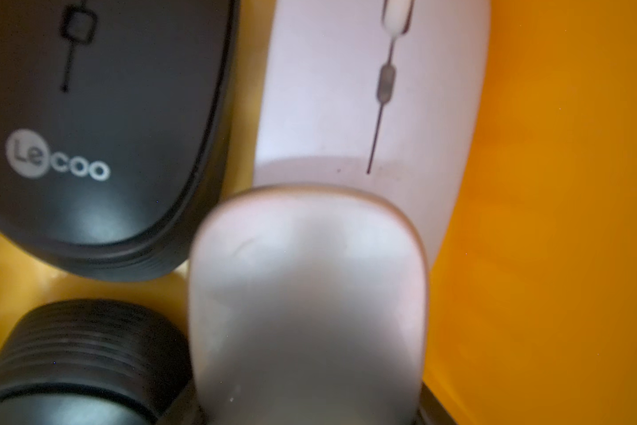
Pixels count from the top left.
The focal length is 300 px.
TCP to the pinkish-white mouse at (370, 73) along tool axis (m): 0.017
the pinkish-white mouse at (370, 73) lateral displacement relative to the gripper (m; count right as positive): 0.013
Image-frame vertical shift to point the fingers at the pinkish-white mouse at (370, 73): up
